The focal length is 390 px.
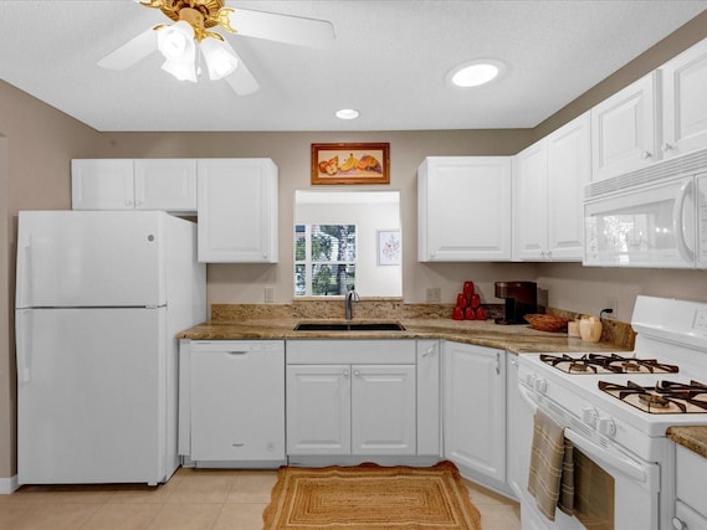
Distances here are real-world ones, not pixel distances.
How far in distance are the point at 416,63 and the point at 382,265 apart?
8.33ft

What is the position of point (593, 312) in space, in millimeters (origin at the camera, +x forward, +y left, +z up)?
(2403, -1431, -282)

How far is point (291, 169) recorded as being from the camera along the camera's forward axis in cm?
310

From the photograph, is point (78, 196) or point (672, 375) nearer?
point (672, 375)

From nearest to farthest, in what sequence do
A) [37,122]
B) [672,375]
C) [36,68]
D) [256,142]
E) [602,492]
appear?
[602,492] → [672,375] → [36,68] → [37,122] → [256,142]

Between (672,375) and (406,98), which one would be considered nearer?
(672,375)

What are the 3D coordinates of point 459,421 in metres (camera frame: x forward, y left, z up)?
(2.39, -0.63, -0.94)

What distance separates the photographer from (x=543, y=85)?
2350 millimetres

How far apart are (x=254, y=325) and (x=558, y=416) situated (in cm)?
191

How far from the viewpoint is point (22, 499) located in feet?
7.13

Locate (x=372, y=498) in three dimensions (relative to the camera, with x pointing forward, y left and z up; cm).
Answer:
(221, -10, -131)

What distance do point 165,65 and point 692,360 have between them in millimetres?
2307

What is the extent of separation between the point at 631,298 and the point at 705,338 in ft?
1.94

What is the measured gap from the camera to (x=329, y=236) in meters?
4.42

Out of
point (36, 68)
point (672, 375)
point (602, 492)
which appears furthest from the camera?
point (36, 68)

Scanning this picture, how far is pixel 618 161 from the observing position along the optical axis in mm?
1750

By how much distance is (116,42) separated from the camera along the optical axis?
6.12ft

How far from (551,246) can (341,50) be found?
1.60m

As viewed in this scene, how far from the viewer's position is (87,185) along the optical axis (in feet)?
9.06

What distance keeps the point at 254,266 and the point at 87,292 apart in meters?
1.16

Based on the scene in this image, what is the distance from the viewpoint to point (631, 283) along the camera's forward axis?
2.11 meters

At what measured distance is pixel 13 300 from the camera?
2.25 meters

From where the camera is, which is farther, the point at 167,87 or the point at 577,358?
the point at 167,87
